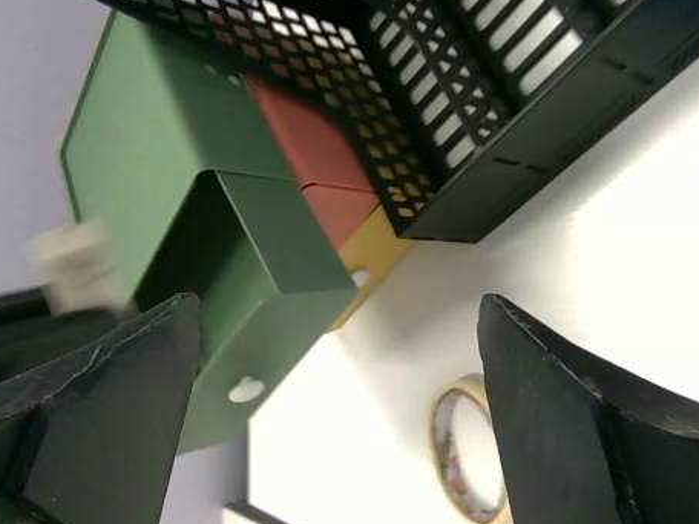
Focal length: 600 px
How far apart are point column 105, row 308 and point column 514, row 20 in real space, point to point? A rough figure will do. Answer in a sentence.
The direct distance between point column 105, row 308 and point column 514, row 20 works out to 0.36 metres.
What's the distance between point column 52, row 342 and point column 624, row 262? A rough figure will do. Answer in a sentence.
From point column 52, row 342 to point column 624, row 262 it is 0.32 metres.
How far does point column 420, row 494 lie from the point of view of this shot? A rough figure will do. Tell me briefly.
Point column 420, row 494 sits 0.50 metres from the camera.
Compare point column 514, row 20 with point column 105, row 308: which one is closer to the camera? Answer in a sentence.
Out of point column 514, row 20 and point column 105, row 308, closest to the camera is point column 105, row 308.
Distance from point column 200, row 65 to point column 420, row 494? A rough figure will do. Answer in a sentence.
The real-world distance between point column 420, row 494 and point column 200, row 65 is approximately 0.37 metres.
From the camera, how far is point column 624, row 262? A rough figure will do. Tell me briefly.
Point column 624, row 262 sits 0.38 metres from the camera.
